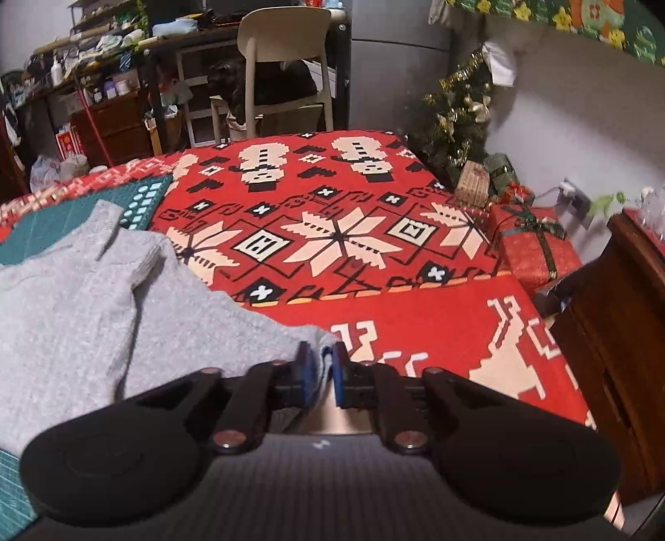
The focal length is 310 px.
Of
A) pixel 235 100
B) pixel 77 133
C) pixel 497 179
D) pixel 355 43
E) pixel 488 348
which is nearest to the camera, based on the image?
pixel 488 348

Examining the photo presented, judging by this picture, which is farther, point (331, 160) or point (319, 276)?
point (331, 160)

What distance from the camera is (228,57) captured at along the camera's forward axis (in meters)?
1.39

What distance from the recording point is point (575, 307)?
0.47 m

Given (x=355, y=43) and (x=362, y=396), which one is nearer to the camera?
(x=362, y=396)

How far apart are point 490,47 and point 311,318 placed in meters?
1.27

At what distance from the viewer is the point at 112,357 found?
156mm

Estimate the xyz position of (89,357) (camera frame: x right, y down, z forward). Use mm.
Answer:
(-153, 55, 157)

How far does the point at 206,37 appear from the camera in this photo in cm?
106.9

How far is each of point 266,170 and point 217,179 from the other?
5.8 centimetres

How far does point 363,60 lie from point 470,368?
4.795 feet

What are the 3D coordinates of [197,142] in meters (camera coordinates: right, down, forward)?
(-0.768, -0.824, 1.700)

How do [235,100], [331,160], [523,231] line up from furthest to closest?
1. [235,100]
2. [523,231]
3. [331,160]

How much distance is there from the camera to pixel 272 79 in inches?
32.60

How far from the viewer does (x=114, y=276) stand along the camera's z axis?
20.6 centimetres

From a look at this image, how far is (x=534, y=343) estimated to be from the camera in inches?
6.71

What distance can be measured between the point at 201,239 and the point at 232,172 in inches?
5.26

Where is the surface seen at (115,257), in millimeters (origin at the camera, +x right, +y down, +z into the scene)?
(-177, -14, 224)

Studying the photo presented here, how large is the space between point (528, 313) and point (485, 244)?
0.08 metres

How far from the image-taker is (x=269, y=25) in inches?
26.72

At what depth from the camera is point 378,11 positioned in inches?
39.26

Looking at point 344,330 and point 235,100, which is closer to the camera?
point 344,330

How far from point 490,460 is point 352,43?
4.996ft
